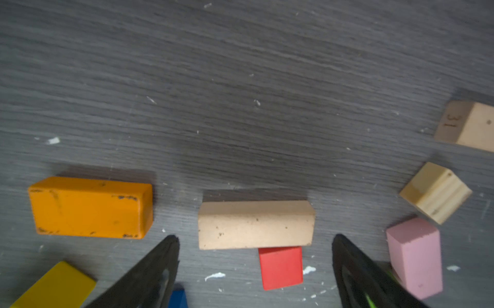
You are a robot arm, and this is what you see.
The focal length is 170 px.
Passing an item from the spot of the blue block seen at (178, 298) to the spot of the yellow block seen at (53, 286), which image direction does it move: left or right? Left
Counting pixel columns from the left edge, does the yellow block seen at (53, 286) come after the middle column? No
